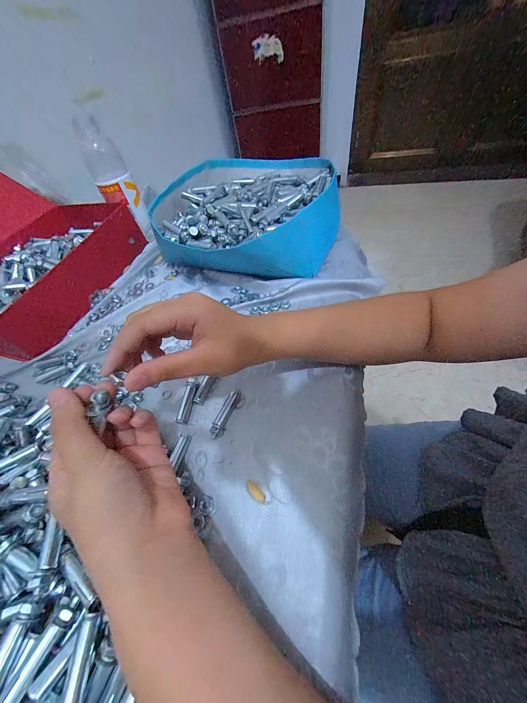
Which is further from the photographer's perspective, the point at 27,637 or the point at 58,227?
the point at 58,227

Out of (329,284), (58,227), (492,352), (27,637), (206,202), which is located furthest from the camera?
(58,227)

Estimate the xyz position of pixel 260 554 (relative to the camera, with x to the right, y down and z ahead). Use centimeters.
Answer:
(-0.2, 15.9, 19.7)

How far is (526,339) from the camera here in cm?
23.4

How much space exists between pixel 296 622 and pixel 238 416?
0.158 m

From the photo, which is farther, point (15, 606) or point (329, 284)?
point (329, 284)

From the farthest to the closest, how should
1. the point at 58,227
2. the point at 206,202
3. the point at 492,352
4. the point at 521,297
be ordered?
the point at 58,227
the point at 206,202
the point at 492,352
the point at 521,297

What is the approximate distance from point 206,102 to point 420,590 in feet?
3.050

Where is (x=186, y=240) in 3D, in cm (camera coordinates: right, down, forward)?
(-10.6, -15.4, 34.7)

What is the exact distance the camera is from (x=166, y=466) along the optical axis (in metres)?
0.187

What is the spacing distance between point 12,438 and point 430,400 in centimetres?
116.4

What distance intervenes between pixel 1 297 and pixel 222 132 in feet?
2.070

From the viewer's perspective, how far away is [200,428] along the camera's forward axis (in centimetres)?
26.4

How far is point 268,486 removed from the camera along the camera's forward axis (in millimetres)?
225

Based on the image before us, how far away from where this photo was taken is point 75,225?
485 mm

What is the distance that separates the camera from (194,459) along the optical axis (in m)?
0.245

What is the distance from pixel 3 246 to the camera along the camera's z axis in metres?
0.453

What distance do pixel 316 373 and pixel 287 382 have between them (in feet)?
0.114

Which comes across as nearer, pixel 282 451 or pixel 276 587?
pixel 276 587

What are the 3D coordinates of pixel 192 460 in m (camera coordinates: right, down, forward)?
(-0.069, 0.106, 0.244)

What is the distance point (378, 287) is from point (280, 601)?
0.343 m

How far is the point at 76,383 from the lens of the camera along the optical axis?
0.311 meters

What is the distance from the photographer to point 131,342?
169 millimetres
